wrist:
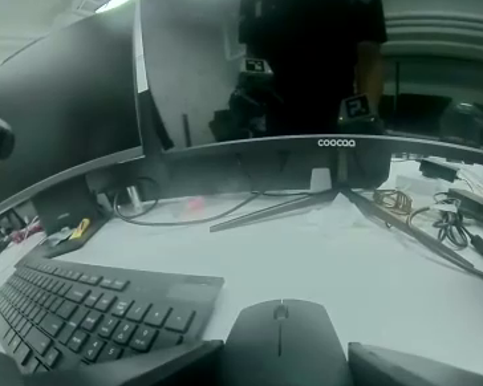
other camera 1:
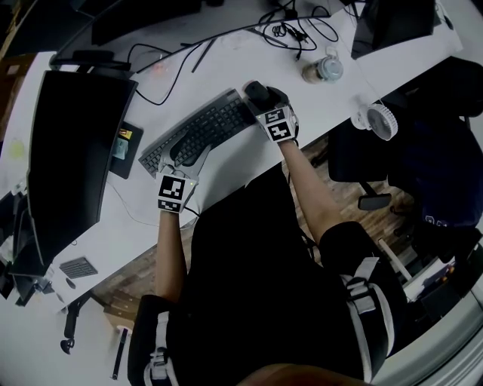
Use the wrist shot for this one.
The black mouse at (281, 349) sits 8.1 centimeters from the camera.
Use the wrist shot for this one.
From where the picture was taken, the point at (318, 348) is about 7.8 centimeters away.
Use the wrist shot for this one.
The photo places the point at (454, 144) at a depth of 14.6 centimeters.
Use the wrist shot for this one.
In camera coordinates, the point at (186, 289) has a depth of 14.0 centimeters.
